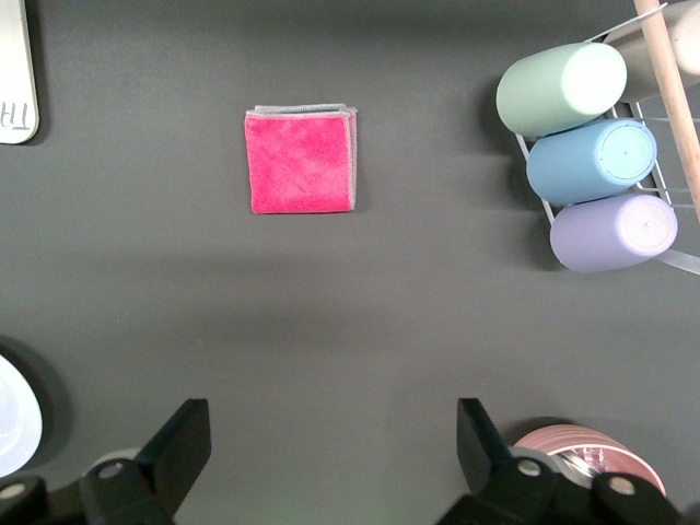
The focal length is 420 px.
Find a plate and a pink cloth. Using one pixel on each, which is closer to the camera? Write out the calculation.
Plate: pixel (20, 412), depth: about 57.8 cm
Pink cloth: pixel (302, 147), depth: about 48.1 cm
Comparison: 48.1 < 57.8
Answer: pink cloth
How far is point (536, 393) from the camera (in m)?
0.561
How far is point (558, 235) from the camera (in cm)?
44.8
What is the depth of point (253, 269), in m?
0.536
